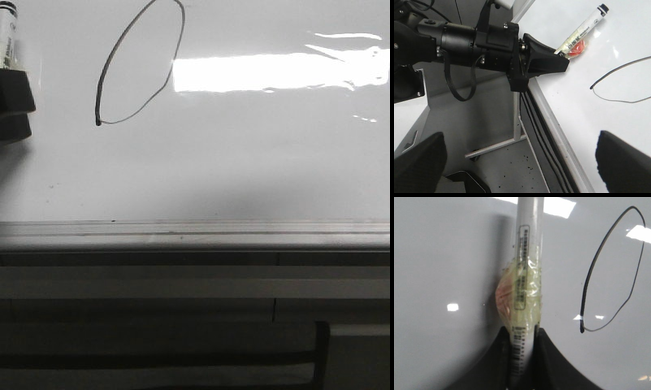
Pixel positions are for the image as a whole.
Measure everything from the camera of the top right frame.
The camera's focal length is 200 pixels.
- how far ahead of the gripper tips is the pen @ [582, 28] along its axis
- Approximately 20.5 cm.
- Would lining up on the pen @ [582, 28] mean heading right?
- Yes
